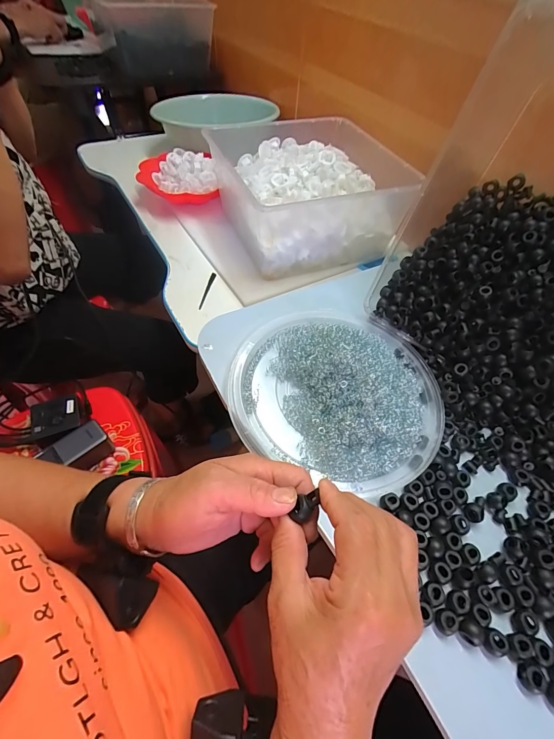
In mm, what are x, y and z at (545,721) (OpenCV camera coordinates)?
(196, 257, 250)

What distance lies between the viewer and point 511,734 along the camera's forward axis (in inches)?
9.66

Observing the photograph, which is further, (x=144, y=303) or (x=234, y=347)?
(x=144, y=303)

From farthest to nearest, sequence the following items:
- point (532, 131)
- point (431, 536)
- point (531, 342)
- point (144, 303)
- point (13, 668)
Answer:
point (144, 303)
point (532, 131)
point (531, 342)
point (431, 536)
point (13, 668)

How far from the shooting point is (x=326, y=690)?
17.3 centimetres

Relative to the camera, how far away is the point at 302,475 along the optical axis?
9.72 inches

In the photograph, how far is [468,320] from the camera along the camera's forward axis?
406 millimetres

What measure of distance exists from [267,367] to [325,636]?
0.886 feet

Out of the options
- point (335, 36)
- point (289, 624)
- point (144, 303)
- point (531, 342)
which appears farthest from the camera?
point (144, 303)

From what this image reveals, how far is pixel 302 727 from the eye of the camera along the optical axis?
17.6 cm

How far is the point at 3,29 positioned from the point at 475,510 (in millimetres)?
2013

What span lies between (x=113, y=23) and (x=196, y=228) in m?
0.910

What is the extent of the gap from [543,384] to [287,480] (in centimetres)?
30.6

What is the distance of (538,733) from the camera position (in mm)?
247

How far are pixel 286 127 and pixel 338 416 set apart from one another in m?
0.611

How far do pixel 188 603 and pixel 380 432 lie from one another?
24.8cm

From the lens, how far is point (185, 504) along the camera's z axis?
223 mm

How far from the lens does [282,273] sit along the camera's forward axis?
604mm

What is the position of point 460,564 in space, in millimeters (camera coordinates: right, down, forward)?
(158, 168, 294)

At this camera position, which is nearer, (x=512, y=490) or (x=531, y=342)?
(x=512, y=490)

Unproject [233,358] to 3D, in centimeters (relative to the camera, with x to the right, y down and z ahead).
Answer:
(-5.2, -1.3, 40.3)

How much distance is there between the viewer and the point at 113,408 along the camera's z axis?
67.9 cm

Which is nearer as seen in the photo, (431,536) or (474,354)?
(431,536)
